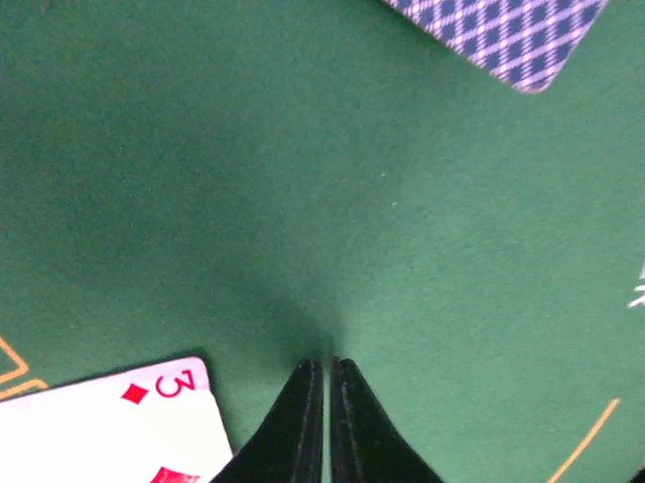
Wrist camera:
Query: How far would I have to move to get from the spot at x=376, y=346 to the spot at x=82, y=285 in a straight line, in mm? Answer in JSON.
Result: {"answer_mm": 69}
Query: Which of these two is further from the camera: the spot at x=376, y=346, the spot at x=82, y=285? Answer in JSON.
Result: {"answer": "spot at x=376, y=346"}
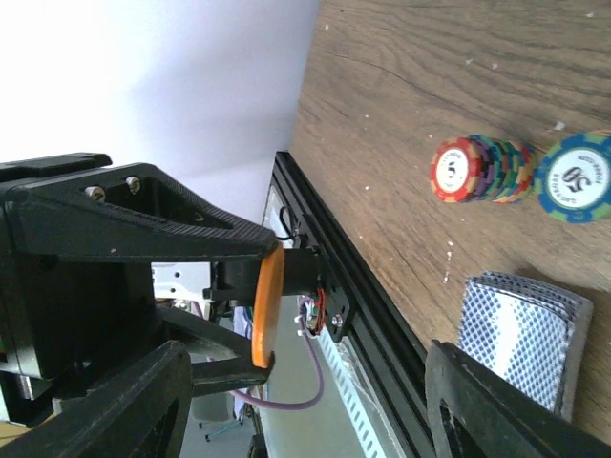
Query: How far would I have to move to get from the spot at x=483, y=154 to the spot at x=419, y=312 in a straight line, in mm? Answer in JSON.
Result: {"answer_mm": 159}
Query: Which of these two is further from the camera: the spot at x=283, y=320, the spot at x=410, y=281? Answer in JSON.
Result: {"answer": "spot at x=283, y=320"}
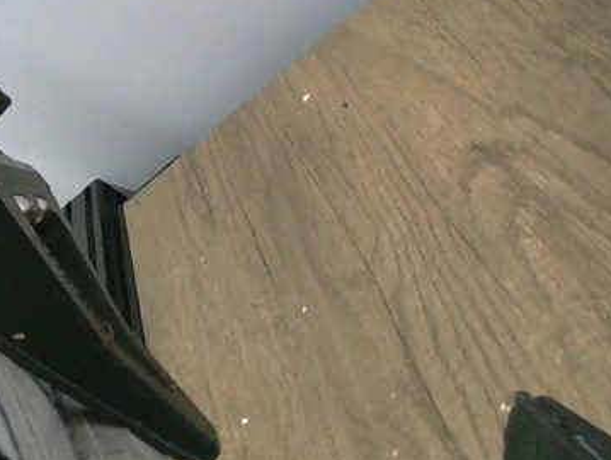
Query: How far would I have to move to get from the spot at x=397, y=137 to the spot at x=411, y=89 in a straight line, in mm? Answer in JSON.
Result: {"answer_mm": 41}
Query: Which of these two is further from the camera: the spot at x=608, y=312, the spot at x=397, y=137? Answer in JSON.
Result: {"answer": "spot at x=397, y=137"}
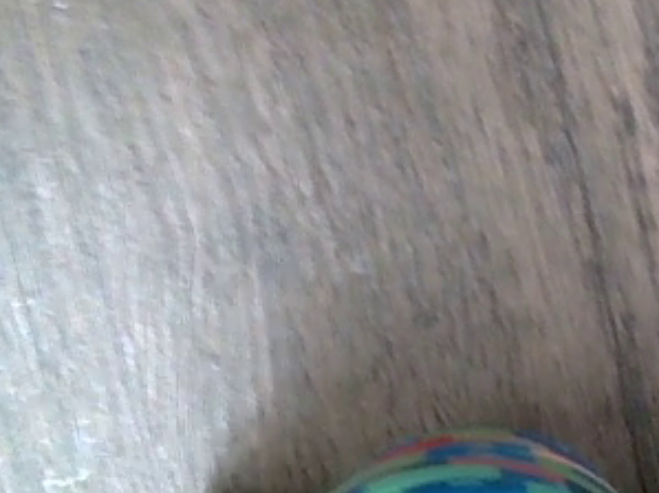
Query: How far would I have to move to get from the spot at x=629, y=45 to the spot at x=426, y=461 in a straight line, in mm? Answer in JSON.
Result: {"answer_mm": 49}
